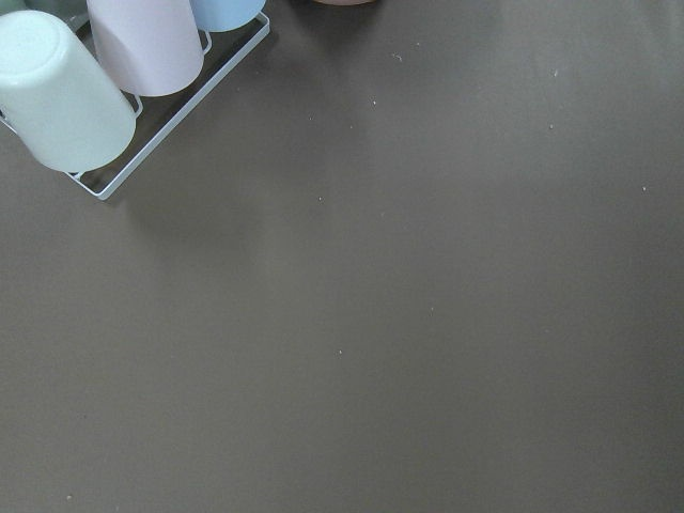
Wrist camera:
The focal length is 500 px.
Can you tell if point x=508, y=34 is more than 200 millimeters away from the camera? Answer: yes
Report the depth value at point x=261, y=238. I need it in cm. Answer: The camera is 44.5 centimeters from point x=261, y=238.
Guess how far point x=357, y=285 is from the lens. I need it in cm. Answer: Roughly 45.0 centimeters.
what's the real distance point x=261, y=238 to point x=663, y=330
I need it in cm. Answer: About 39.6 centimeters apart.
